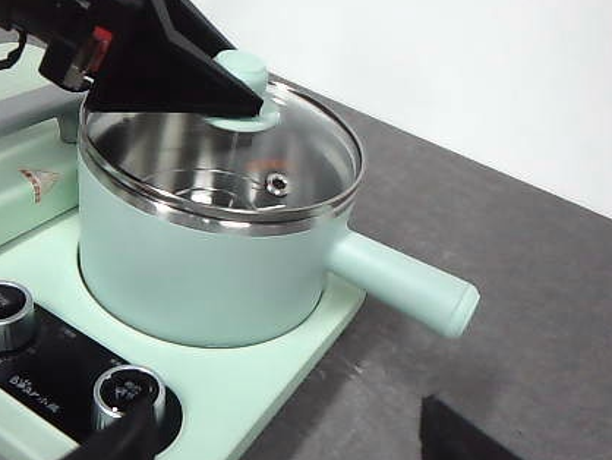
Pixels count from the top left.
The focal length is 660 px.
Taking 20cm as the threshold, is the point at (172,268) beyond it from the camera? Write 1 for yes and 0 for no.
1
Tell me which of the point at (543,435) and the point at (437,197) is more distant from the lens.
the point at (437,197)
Please tell me the depth of the point at (526,372) as seen from the camera.
49.4cm
Depth difference? the point at (381,95) vs. the point at (328,336).
40.2cm
What distance separates the point at (204,252) from the camera?
32.6cm
